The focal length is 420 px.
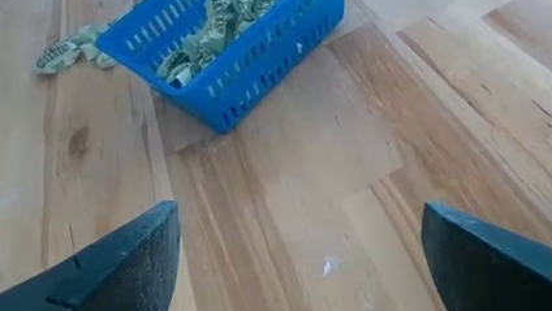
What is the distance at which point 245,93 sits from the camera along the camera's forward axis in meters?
0.27

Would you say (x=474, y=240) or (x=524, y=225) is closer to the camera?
(x=474, y=240)

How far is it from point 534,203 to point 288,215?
117mm

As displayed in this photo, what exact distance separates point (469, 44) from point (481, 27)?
16mm

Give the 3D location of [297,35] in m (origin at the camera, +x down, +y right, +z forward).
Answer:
(-0.080, 0.014, 0.281)

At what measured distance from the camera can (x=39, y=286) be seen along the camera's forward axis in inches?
2.52

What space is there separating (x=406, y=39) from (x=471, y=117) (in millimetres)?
79

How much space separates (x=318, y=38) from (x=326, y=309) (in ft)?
0.61

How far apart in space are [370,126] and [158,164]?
0.14m

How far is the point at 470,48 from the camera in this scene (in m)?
0.26

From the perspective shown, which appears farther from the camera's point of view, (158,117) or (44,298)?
(158,117)

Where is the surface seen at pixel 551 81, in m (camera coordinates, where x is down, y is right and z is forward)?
(-0.040, 0.148, 0.228)

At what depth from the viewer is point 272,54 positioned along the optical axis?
10.76 inches

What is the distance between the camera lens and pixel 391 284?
7.55 inches

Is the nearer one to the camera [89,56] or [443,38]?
[443,38]

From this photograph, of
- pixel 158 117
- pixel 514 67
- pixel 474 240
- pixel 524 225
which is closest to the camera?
pixel 474 240

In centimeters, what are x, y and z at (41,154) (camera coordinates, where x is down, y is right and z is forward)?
(-0.1, -18.8, 33.3)

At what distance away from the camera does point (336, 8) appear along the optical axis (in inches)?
11.63

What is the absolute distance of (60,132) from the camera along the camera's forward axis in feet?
1.12

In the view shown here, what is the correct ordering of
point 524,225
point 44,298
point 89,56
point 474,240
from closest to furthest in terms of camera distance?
point 44,298 < point 474,240 < point 524,225 < point 89,56

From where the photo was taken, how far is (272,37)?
0.27 m

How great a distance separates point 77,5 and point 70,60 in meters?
0.12

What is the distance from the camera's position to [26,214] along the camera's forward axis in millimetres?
296
